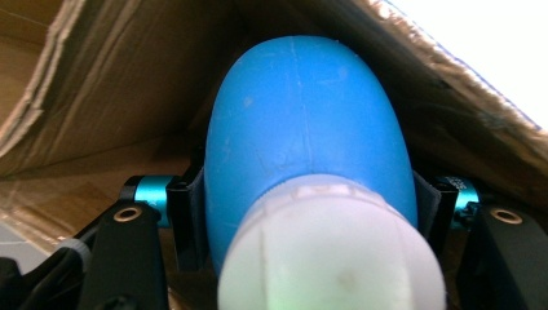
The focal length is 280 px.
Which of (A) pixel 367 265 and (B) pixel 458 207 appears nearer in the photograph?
(A) pixel 367 265

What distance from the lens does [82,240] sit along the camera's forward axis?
7.0 centimetres

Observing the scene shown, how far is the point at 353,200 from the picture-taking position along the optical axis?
5.8 cm

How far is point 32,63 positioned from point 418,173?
0.198 m

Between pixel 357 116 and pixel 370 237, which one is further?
pixel 357 116

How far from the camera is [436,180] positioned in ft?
0.286

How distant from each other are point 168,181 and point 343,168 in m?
0.052

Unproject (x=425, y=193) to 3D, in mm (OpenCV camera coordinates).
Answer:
(46, 12, 85)

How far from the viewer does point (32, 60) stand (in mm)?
156

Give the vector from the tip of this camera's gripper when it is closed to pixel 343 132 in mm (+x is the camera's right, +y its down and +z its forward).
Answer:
(9, -14, -38)

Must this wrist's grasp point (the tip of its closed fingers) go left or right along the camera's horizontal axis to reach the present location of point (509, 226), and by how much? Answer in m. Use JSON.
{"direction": "right", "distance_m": 0.047}

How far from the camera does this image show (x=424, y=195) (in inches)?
3.38

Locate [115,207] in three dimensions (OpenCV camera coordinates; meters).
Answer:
(-0.042, 0.014, 0.075)

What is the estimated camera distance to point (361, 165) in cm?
7.3

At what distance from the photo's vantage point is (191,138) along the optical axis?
22.1 centimetres

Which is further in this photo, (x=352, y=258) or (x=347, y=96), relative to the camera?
(x=347, y=96)

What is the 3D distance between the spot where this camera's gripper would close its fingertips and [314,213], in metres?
0.057

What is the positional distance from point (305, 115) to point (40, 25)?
19.3cm

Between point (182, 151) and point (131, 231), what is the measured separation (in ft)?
0.457

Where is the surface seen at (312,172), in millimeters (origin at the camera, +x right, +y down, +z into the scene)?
(10, 4, 71)

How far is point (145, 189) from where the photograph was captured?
8.3 cm

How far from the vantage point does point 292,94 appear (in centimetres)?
8.0

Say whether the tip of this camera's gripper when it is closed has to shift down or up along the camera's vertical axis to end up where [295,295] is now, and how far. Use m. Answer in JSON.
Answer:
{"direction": "down", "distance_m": 0.017}
